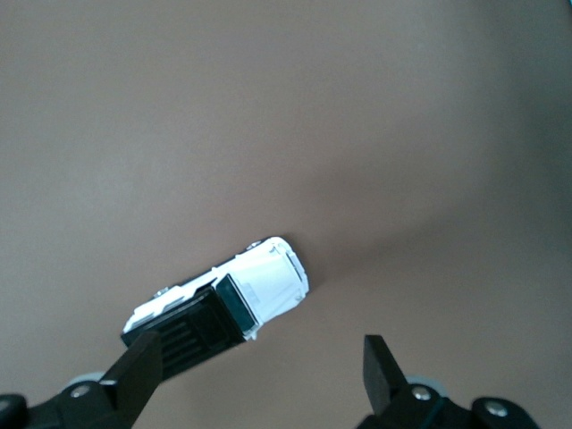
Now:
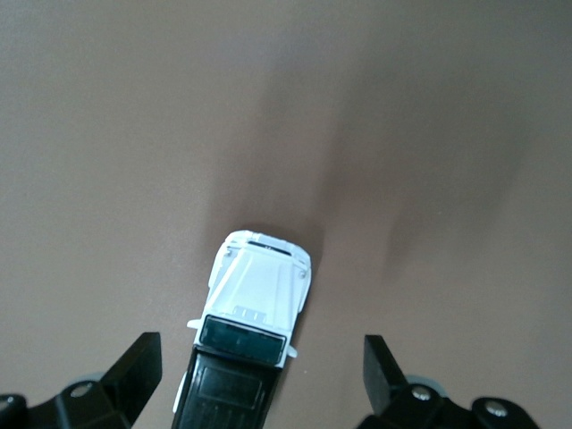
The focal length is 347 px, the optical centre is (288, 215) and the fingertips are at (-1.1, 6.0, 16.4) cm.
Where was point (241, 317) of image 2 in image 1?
[245, 292]
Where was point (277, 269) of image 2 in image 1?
[289, 284]
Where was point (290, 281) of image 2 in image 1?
[288, 297]
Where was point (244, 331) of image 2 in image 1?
[240, 301]
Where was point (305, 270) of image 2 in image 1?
[301, 296]
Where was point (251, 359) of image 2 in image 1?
[233, 320]
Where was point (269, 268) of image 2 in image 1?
[285, 280]
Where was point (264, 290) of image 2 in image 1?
[271, 289]
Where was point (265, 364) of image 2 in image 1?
[238, 330]
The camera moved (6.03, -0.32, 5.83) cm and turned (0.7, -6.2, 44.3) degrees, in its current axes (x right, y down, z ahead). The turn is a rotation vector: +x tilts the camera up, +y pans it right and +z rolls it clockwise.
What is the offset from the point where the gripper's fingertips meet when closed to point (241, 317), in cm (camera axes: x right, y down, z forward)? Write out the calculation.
Same point in image 1: (245, 292)
Lens distortion: small
Without the rotation = (245, 292) rotated by (-0.7, 6.2, -44.3) degrees = (347, 291)
Shift in x = 347 - 241 = 106 px
Pixels from centre = 347 - 288 = 59 px
Depth = (focal length * move right - pixels from centre * move ahead) / shift = (347 * 6.03 - 59 * 5.83) / 106 = (2092.41 - 343.97) / 106 = 1748.44 / 106 = 16.5 cm
Right of the camera = (x - centre x) * depth / focal length = (241 - 288) * 16.5 / 347 = -2.2 cm
Down from the camera = (y - centre y) * depth / focal length = (317 - 215) * 16.5 / 347 = 4.9 cm
Offset = (right, down, depth) - fingertips = (-2.2, 4.9, 16.5) - (-1.1, 6.0, 16.4) = (-1.1, -1.1, 0.1) cm
Would closing now pinch that exact spot? maybe
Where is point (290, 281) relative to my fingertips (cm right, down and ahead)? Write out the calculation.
Same point in image 1: (288, 297)
Lens distortion: small
Without the rotation = (288, 297) rotated by (-0.7, 6.2, -44.3) degrees = (382, 265)
Shift in x = 382 - 290 = 92 px
Pixels from centre = 382 - 288 = 94 px
Depth = (focal length * move right - pixels from centre * move ahead) / shift = (347 * 6.03 - 94 * 5.83) / 92 = (2092.41 - 548.02) / 92 = 1544.39 / 92 = 16.8 cm
Right of the camera = (x - centre x) * depth / focal length = (290 - 288) * 16.8 / 347 = 0.1 cm
Down from the camera = (y - centre y) * depth / focal length = (281 - 215) * 16.8 / 347 = 3.2 cm
Offset = (right, down, depth) - fingertips = (0.1, 3.2, 16.8) - (-1.1, 6.0, 16.4) = (1.2, -2.8, 0.4) cm
Would closing now pinch that exact spot? no
